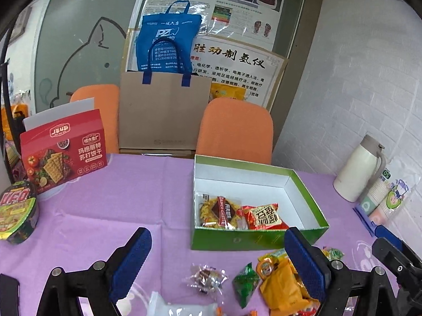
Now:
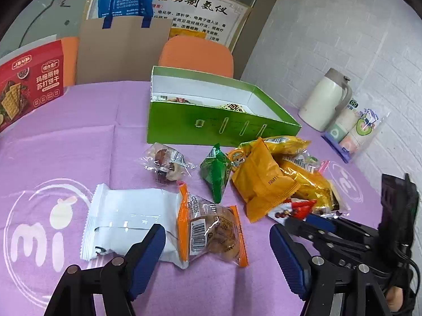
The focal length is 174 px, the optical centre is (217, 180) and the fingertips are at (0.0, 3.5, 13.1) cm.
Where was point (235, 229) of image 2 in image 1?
out of view
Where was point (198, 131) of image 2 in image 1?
[235, 244]
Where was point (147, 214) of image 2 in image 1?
out of view
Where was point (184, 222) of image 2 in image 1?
out of view
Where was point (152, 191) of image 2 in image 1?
[196, 308]
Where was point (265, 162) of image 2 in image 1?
[288, 287]
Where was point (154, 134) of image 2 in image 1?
[197, 245]
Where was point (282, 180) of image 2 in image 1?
[300, 303]
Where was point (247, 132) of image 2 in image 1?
[279, 240]
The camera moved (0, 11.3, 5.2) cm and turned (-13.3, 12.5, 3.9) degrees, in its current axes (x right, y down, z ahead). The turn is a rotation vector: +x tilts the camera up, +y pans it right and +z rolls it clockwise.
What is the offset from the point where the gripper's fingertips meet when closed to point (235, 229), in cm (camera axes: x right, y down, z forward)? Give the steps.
Match in image 1: out of view, so can't triangulate
Depth ≈ 14.8 cm
Right of the camera = (x − centre x) × depth / focal length = (235 − 217) × 14.8 / 174 = 1.5 cm
Down from the camera = (y − centre y) × depth / focal length = (229 − 180) × 14.8 / 174 = 4.2 cm
Offset = (right, down, depth) − fingertips = (1.5, 4.2, 14.8) − (0.0, 3.5, 13.1) = (1.5, 0.7, 1.7) cm
Between the fingers? maybe
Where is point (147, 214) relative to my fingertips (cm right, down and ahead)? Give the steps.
Match in image 1: out of view, so can't triangulate
Depth ≈ 13.5 cm
Right of the camera ≈ -5.9 cm
Down from the camera ≈ 2.9 cm
Offset = (right, down, depth) − fingertips = (-5.9, 2.9, 13.5) − (0.0, 3.5, 13.1) = (-5.9, -0.6, 0.4) cm
Between the fingers? no
